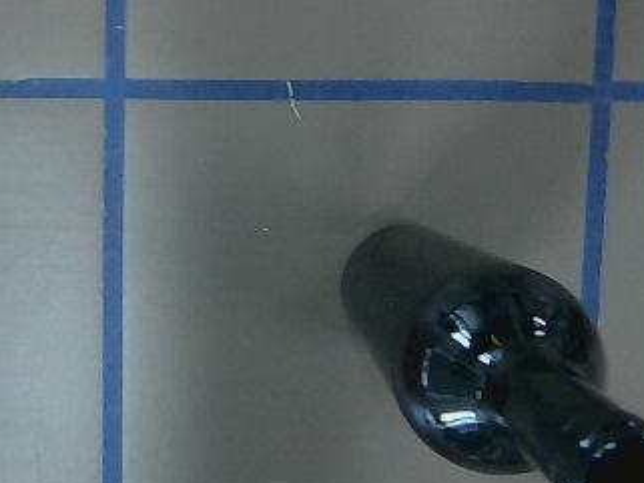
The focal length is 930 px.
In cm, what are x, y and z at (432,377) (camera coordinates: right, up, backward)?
(3.7, -4.6, -31.8)

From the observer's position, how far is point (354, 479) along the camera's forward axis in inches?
19.27

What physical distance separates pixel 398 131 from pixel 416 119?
0.035 feet

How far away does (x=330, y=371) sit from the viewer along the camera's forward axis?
0.480 metres

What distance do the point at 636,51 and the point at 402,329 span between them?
0.748 ft

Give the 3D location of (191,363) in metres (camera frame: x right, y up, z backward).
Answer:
(-0.066, -0.062, -0.469)

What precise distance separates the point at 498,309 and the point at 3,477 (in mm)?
282

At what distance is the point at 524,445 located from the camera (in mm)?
274

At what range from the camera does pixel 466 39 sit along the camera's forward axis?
46.4 centimetres

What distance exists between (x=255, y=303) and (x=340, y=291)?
0.043 m

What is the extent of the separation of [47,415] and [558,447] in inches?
11.57

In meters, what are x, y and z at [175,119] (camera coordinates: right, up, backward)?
(-0.072, 0.060, -0.451)

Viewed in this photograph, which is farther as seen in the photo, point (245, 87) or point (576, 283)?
point (576, 283)

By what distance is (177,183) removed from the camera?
1.494ft

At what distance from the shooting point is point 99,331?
0.461m

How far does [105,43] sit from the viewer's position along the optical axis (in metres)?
0.441

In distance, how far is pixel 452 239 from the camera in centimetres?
47.7

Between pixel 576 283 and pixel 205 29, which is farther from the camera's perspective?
pixel 576 283

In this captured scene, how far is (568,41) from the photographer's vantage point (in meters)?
0.471

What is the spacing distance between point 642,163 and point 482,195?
83mm
